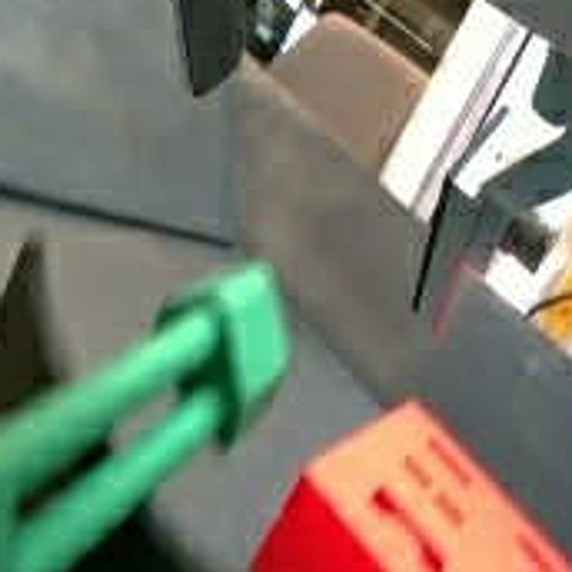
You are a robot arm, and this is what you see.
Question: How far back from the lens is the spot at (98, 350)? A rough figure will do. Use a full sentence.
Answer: The z-distance from the camera to the spot at (98, 350) is 30 cm.

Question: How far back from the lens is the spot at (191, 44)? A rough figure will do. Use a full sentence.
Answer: The z-distance from the camera to the spot at (191, 44) is 15 cm.

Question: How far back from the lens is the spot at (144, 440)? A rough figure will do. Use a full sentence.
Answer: The z-distance from the camera to the spot at (144, 440) is 15 cm.

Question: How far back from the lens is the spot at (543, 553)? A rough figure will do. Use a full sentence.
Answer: The z-distance from the camera to the spot at (543, 553) is 37 cm.

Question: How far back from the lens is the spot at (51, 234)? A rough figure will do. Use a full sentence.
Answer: The z-distance from the camera to the spot at (51, 234) is 36 cm.

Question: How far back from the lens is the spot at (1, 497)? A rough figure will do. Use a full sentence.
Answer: The z-distance from the camera to the spot at (1, 497) is 11 cm.

